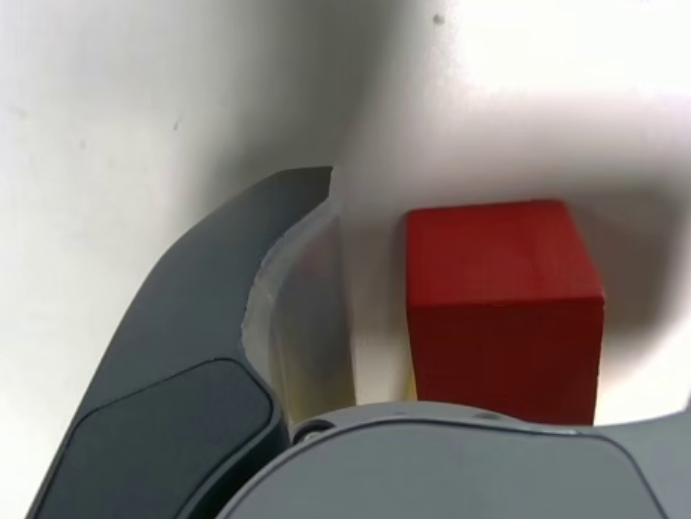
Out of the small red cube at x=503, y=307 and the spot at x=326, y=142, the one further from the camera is the spot at x=326, y=142.
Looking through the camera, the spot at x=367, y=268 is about 16.6 cm away.
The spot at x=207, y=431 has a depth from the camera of 6.8 cm.
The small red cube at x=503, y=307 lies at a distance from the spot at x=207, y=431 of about 7.1 cm.
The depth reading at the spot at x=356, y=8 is 12.6 cm.
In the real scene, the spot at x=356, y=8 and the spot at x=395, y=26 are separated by 0.9 cm, point to point.
